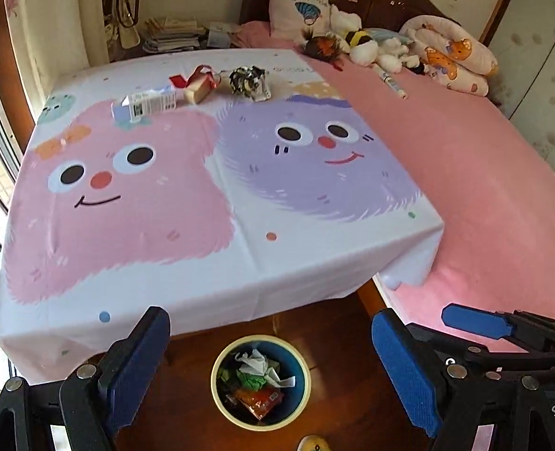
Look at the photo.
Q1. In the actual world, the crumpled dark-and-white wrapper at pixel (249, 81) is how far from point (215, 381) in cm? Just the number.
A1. 62.4

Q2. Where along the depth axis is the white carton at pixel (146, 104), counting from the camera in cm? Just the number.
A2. 42.7

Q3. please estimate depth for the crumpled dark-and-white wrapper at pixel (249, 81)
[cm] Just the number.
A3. 47.7

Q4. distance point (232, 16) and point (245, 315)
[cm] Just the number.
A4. 155.6

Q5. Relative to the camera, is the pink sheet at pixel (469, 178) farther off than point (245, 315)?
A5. Yes.

